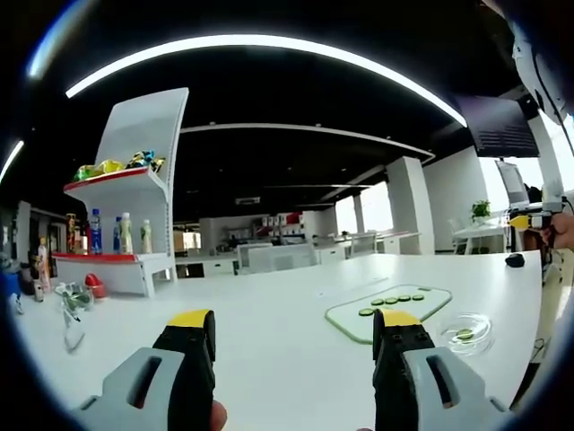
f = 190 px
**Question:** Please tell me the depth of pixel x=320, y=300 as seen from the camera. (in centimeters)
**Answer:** Somewhere near 50.5 centimeters.

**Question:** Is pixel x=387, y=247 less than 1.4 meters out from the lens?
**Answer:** nope

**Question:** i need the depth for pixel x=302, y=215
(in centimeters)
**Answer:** Around 566.6 centimeters.

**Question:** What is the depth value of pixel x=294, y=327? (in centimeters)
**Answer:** Looks like 34.9 centimeters.

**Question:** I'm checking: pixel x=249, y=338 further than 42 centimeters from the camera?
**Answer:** nope

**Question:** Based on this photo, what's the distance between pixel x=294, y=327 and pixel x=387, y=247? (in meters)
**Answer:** roughly 3.089 meters

